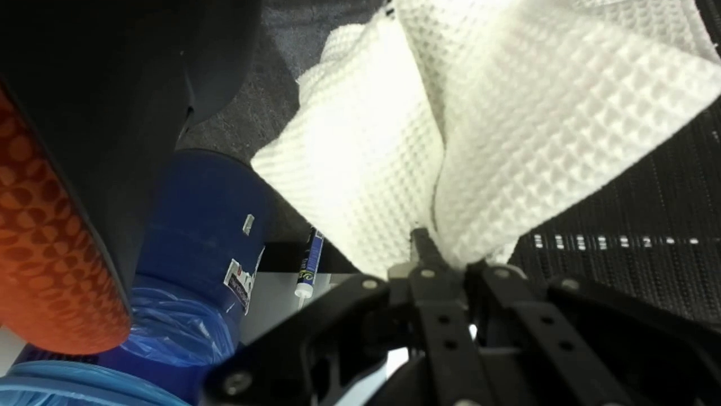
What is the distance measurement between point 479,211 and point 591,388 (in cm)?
7.2

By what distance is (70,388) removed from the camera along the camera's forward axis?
939 mm

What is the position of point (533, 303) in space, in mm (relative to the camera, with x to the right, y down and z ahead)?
(44, 25, 105)

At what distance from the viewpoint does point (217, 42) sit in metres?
0.512

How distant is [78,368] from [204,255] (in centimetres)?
39.3

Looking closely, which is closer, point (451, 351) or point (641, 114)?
point (451, 351)

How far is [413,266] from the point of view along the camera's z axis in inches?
5.58

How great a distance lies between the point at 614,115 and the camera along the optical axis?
119 millimetres

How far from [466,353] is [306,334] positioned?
0.037m

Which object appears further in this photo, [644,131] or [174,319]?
[174,319]

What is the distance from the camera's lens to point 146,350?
1036mm

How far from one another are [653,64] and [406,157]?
0.272ft

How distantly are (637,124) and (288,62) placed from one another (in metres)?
1.193

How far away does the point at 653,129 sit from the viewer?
0.379 ft

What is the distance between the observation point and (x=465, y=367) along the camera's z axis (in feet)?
0.264

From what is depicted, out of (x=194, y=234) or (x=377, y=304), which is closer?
(x=377, y=304)

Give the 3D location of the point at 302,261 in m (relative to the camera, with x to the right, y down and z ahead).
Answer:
(-0.234, 0.230, 1.648)

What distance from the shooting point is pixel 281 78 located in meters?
1.248

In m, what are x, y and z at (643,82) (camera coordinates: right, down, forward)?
(0.079, -0.034, 0.116)

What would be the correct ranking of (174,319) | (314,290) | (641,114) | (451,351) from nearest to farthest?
(451,351) < (641,114) < (174,319) < (314,290)

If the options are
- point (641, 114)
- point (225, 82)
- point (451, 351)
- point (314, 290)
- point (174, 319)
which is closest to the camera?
point (451, 351)

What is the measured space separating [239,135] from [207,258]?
0.462m

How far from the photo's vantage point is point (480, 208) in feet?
0.458
